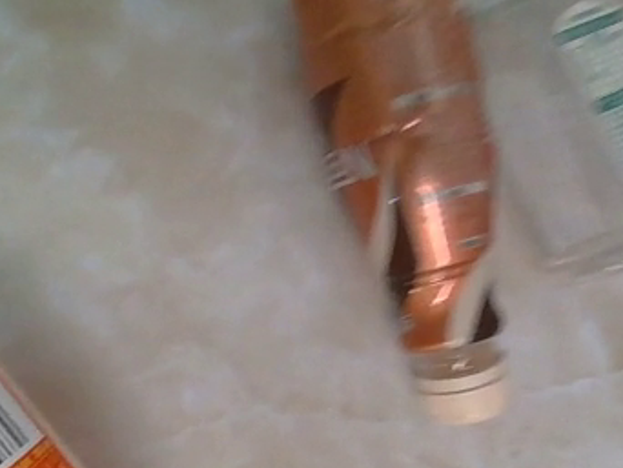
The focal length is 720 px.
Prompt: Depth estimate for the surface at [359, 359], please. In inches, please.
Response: 10.4in.

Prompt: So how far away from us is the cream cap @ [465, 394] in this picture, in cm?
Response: 24.0cm.

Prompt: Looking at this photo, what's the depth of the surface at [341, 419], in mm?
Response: 259mm.

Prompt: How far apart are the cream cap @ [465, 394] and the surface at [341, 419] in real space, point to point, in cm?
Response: 4.8cm.

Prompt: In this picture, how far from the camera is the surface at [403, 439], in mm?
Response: 264mm.

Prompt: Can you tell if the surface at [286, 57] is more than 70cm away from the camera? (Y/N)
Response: N.

